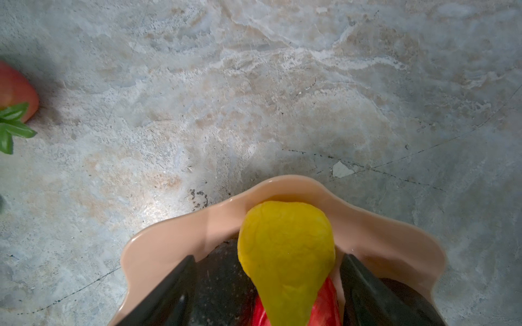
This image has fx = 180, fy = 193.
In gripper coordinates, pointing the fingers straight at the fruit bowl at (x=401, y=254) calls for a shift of 9.1 cm to the right and 2.1 cm down.
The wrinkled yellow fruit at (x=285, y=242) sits 1.7 cm from the gripper's fingertips.
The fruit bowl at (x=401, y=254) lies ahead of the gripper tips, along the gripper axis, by 2.2 cm.
